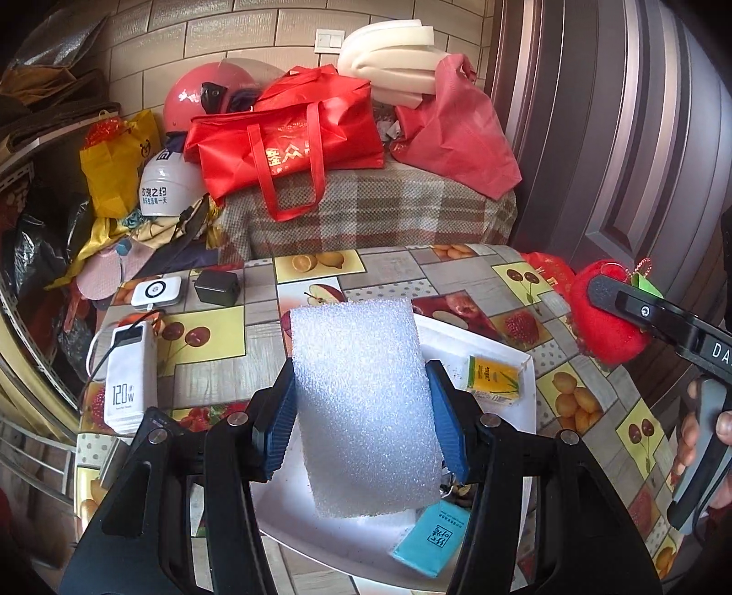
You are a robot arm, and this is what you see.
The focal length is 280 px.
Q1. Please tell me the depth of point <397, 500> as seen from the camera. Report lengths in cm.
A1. It's 8.9 cm away.

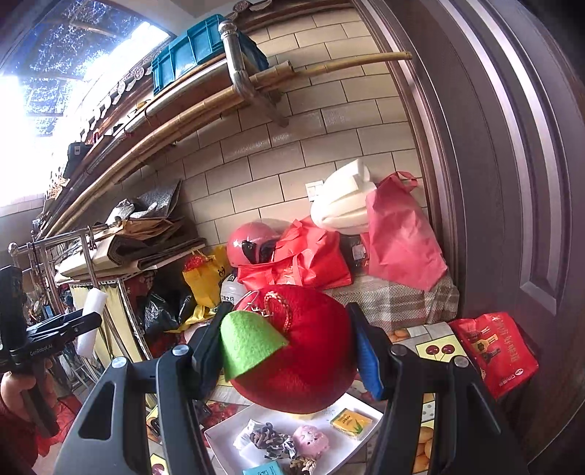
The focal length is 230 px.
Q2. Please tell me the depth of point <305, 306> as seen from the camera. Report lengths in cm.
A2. It's 9.6 cm away.

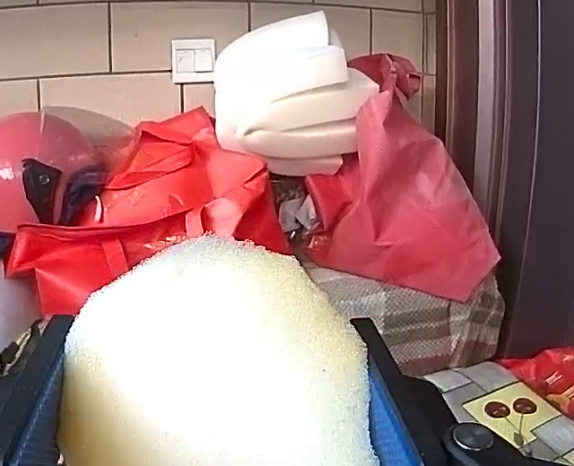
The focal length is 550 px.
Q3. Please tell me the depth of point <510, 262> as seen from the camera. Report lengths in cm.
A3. It's 97.0 cm away.

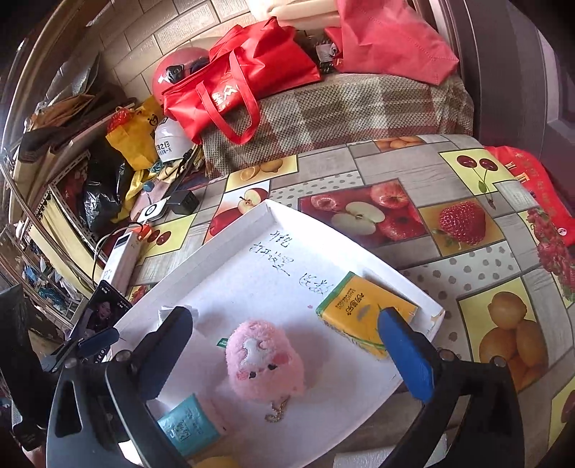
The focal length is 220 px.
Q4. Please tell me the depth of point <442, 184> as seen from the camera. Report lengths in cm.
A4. It's 25.6 cm away.

